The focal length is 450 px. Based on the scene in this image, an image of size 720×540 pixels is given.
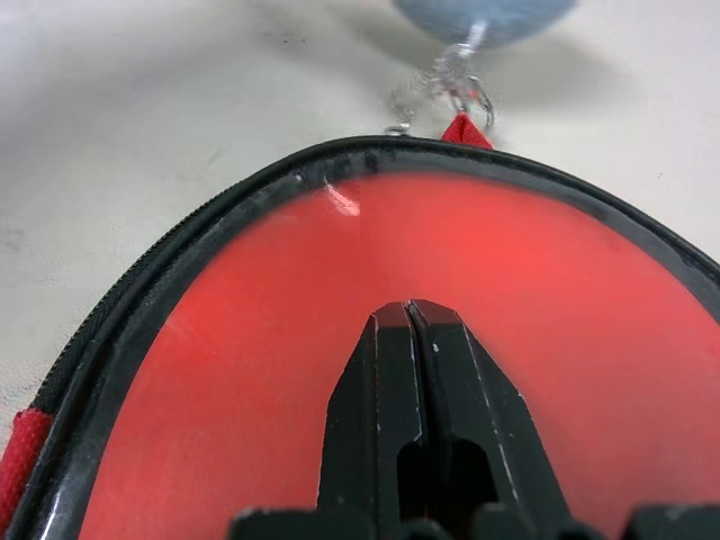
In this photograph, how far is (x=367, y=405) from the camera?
2.60 inches

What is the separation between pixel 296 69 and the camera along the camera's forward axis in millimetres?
189

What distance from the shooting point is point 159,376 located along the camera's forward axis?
0.09 m

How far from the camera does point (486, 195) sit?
0.446ft

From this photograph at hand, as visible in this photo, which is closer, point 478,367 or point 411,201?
point 478,367

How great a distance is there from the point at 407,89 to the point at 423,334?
138 mm

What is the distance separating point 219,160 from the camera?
6.06 inches

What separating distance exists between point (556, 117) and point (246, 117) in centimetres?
12.7

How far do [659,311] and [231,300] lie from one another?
117mm

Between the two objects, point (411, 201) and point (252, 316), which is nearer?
point (252, 316)

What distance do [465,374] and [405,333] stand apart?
13 mm

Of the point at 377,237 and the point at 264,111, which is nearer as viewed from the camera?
the point at 377,237

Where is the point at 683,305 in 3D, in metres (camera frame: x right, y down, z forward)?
(0.095, 0.010, 0.127)

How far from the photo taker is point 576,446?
94 mm

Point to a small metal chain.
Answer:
(444, 84)

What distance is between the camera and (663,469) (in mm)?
95

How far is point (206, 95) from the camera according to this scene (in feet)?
0.57

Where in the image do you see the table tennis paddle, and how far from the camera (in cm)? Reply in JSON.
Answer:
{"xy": [371, 282], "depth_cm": 11.2}

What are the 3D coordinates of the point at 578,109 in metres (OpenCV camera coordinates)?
(0.098, -0.070, 0.193)
